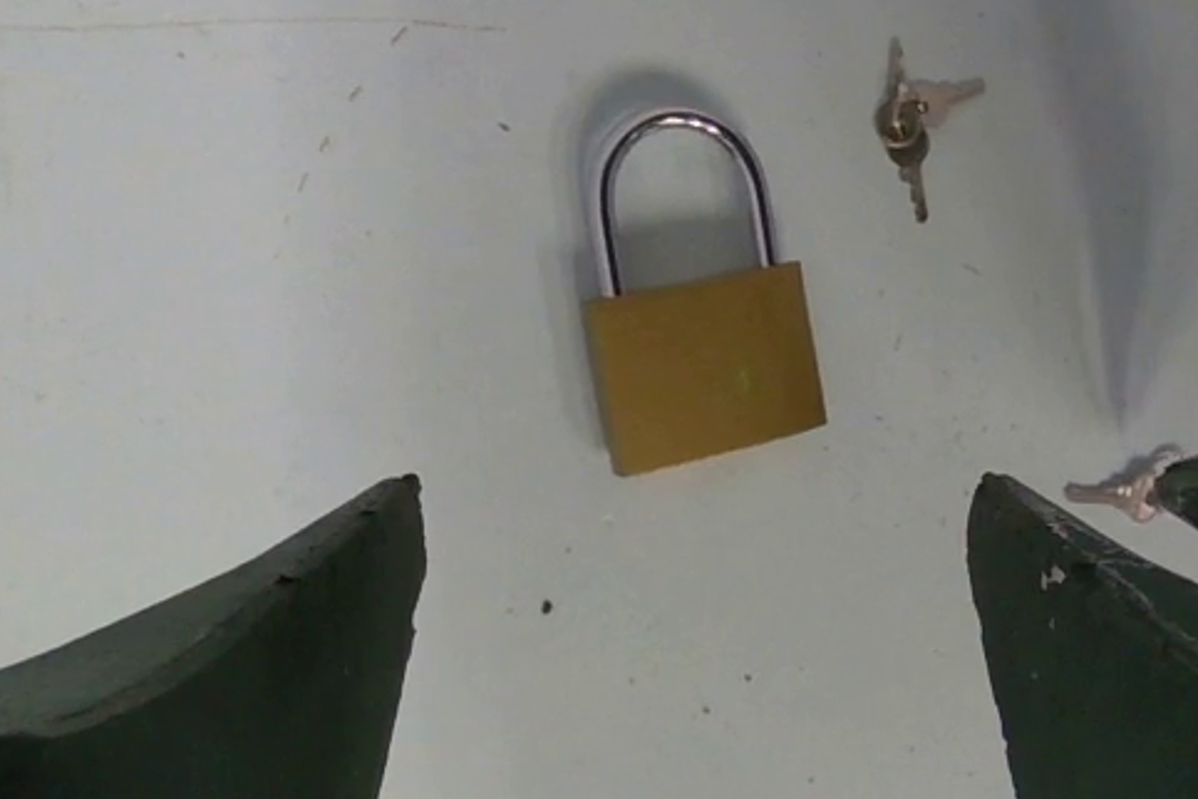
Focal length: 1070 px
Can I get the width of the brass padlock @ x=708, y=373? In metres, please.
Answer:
0.064
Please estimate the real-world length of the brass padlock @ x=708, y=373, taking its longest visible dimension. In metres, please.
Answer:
0.098
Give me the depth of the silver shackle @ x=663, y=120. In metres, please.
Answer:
0.306
